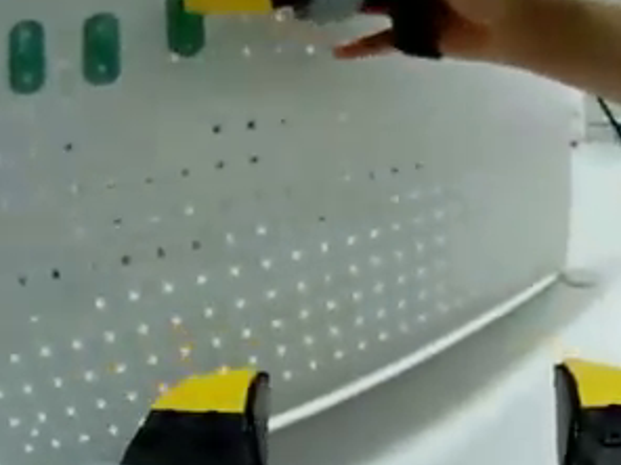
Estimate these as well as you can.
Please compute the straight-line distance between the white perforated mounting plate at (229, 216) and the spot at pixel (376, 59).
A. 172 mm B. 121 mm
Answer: A. 172 mm
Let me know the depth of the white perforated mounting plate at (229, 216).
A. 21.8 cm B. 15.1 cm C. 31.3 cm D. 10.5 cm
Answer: C. 31.3 cm
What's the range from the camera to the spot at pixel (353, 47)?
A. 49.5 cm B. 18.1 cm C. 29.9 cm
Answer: C. 29.9 cm
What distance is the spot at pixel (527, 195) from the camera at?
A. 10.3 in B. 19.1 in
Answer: B. 19.1 in
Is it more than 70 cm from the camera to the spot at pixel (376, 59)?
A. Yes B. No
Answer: B. No
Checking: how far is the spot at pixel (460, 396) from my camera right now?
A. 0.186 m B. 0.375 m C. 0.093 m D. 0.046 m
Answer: B. 0.375 m
